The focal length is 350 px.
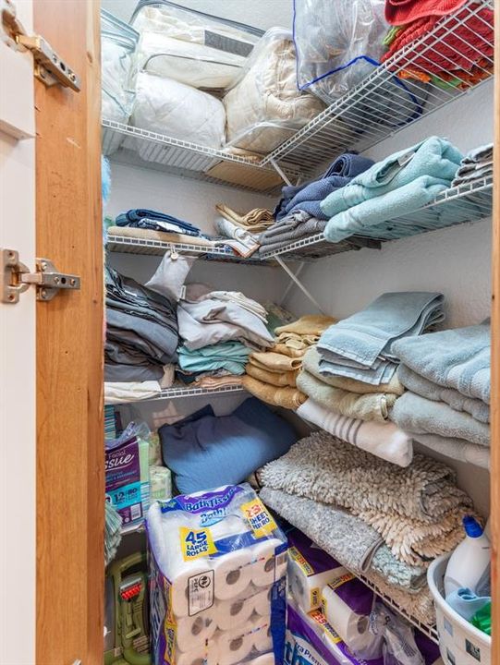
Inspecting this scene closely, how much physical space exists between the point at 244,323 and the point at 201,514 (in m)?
0.65

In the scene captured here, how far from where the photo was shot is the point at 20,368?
1.56 feet

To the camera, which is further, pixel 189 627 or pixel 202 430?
pixel 202 430

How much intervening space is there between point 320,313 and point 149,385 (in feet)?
2.53

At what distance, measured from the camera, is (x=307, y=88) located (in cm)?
107

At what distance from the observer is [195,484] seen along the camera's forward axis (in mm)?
1242

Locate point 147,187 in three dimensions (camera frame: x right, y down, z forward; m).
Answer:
(-0.43, -0.60, 1.45)

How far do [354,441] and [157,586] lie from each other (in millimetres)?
722

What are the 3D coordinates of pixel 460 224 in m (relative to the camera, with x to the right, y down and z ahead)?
(0.58, -0.30, 0.96)

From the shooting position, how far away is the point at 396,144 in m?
1.14

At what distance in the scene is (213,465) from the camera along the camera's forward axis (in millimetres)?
1287

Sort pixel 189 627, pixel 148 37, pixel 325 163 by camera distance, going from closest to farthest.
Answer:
pixel 189 627
pixel 148 37
pixel 325 163

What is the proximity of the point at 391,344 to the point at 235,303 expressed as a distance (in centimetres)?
63

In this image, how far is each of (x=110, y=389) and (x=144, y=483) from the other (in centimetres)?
34

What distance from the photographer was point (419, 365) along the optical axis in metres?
0.73

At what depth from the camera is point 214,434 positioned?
1405 mm

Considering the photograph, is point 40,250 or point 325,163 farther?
point 325,163

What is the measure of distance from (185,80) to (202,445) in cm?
135

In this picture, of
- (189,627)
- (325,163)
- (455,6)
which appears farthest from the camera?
(325,163)

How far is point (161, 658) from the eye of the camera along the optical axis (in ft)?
3.29

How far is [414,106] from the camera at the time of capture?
1.02m

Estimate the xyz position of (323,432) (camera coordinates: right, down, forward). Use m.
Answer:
(0.28, 0.38, 1.33)

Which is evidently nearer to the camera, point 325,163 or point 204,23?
point 204,23
